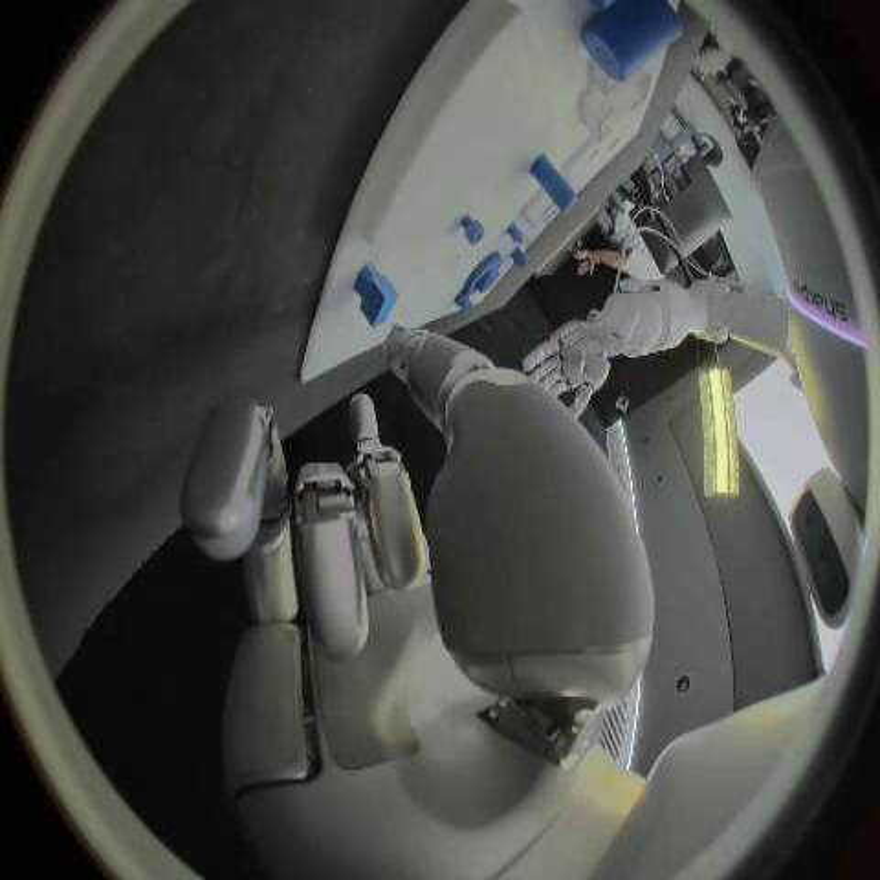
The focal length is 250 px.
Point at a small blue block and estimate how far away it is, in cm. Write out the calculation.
Pixel: (374, 292)
Edge pixels: (360, 301), (393, 285)
Size in pixels = √((393 − 360)² + (301 − 285)²) = 37 px
Physical size ≈ 2.1 cm
Depth = focal length × physical size / size in pixels = 250 × 2.1 / 37 = 14.2 cm
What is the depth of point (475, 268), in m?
0.27
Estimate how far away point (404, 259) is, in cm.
14.4
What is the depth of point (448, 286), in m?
0.26
